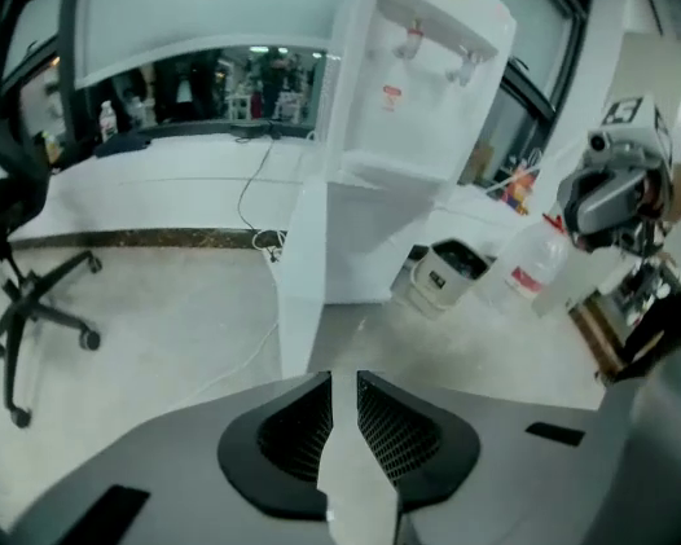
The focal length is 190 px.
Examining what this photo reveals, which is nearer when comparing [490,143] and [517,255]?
[517,255]

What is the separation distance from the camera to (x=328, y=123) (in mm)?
291

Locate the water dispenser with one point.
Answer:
(416, 97)

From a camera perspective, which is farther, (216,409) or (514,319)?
(514,319)

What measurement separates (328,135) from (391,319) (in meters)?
0.57

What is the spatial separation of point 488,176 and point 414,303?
4.125 ft

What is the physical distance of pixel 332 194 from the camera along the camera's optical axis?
36.2cm

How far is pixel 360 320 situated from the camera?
0.62 m

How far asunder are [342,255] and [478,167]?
85.4cm

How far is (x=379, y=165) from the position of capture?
318 millimetres

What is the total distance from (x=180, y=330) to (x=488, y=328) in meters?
1.13

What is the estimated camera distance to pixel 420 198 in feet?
1.34

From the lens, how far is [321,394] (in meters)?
0.09

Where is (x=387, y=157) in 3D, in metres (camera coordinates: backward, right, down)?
(-0.347, 0.092, -0.228)

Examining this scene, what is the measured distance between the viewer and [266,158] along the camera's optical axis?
1.763 feet

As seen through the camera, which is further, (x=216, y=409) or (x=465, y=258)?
(x=465, y=258)

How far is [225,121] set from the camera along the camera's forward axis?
24.21 inches

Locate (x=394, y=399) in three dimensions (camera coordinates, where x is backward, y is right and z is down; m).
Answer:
(-0.072, 0.022, 0.053)
